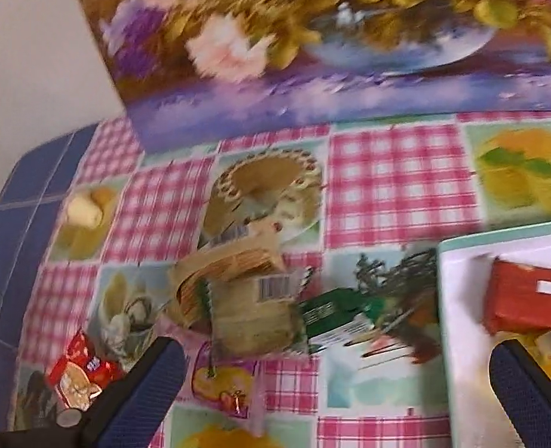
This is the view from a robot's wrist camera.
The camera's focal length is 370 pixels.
The spot at (302,197) appears at a camera distance of 31.6 centimeters.
Weighing the pink-checked cloth seen at (388,176) against the spot at (545,258) for camera distance, the nearer is the spot at (545,258).
The pink-checked cloth seen at (388,176) lies at a distance from the spot at (366,54) of about 11.1 centimeters.
The distance from the camera to the spot at (493,226) is 24.1 centimeters.
In this image, the depth of the spot at (528,77) is roughly 25.7 centimeters.
Along the camera's viewing axis, the spot at (366,54) is 29.4 centimeters out.
The straight-line distance between the spot at (302,197) and the spot at (255,12) is 17.3 centimeters.
The spot at (255,12) is at a depth of 28.9 centimeters.
